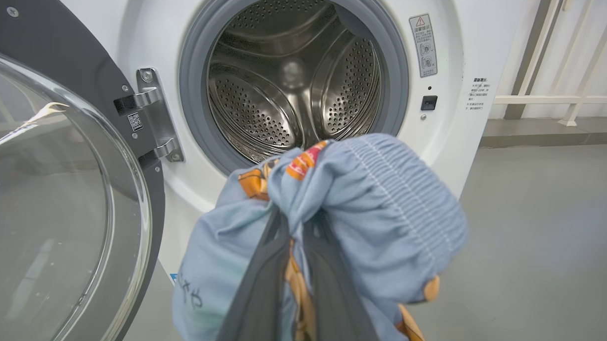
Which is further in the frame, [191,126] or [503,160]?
[503,160]

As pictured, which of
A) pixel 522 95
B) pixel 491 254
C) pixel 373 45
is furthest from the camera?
pixel 522 95

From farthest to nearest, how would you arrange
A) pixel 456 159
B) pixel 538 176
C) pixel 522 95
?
pixel 522 95 → pixel 538 176 → pixel 456 159

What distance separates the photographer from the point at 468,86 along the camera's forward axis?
33.1 cm

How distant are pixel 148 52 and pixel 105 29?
49 millimetres

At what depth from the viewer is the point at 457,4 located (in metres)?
0.28

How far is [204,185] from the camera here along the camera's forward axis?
0.40 meters

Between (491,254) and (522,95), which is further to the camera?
(522,95)

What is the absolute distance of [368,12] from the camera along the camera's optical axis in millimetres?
290

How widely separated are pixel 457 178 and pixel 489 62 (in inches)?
7.29

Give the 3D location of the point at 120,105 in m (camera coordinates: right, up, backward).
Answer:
(-0.204, 0.072, -0.268)

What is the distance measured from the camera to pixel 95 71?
0.754 ft

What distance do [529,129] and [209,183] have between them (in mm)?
1638

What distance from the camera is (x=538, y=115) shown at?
1.39 m

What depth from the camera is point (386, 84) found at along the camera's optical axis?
34.7cm

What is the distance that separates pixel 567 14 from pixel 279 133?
1605 mm

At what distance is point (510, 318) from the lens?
0.52 metres

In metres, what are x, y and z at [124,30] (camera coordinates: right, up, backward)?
(-0.208, 0.162, -0.273)

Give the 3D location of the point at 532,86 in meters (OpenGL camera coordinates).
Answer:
(1.267, 0.465, -1.299)

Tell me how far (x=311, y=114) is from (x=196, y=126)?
0.580 ft

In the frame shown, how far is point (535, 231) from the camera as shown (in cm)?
73.1

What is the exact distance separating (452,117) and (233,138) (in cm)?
33.1

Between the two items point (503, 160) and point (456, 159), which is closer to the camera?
point (456, 159)
